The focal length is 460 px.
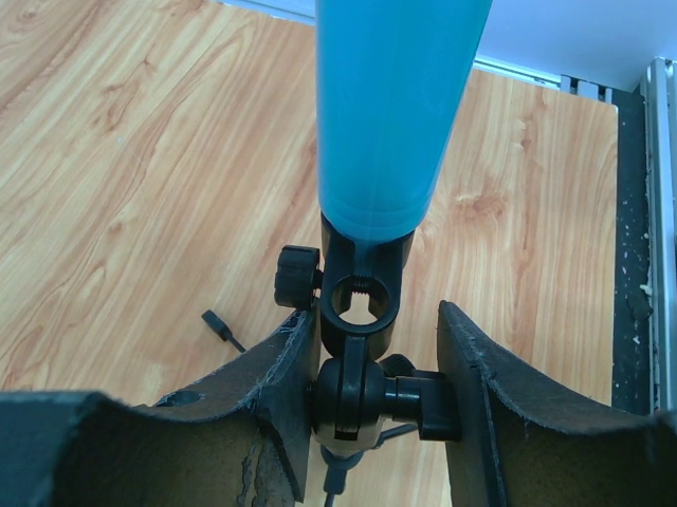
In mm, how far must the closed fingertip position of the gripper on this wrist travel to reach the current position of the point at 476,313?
193

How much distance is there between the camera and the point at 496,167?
0.38 m

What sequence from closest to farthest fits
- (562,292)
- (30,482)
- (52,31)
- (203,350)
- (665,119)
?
1. (30,482)
2. (203,350)
3. (562,292)
4. (665,119)
5. (52,31)

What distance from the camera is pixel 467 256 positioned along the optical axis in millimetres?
340

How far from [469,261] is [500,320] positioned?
0.05 meters

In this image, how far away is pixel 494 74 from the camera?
1.418 ft

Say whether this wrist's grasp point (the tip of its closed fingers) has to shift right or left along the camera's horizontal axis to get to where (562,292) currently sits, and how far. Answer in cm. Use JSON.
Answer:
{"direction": "right", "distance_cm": 15.4}

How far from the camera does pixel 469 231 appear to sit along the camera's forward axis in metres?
0.35

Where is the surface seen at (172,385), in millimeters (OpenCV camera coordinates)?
(-103, 83, 297)

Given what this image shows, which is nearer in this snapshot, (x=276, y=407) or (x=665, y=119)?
(x=276, y=407)

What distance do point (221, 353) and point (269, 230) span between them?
9.6cm

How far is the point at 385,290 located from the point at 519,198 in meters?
0.28

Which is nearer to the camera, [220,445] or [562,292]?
[220,445]

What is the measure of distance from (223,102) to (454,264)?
241 millimetres

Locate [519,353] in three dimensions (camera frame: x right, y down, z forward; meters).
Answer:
(0.126, 0.070, 0.306)

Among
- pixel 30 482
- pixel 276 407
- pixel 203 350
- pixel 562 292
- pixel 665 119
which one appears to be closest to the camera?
pixel 30 482

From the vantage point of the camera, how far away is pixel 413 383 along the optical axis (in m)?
0.11

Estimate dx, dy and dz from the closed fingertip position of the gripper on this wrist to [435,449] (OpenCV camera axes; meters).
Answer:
(0.046, 0.104, 0.130)

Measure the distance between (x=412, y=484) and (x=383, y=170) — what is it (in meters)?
0.23

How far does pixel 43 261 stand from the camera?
335 millimetres

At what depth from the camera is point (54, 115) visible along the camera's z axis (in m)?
0.40

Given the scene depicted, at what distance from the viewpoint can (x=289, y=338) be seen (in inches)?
4.24

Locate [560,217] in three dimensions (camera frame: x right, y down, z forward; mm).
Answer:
(181, -30, 358)

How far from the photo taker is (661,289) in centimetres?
33.0

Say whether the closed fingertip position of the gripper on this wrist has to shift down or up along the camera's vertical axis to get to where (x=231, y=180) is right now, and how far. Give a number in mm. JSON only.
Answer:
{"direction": "up", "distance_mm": 76}

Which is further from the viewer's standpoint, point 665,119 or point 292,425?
point 665,119

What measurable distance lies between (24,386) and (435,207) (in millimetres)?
301
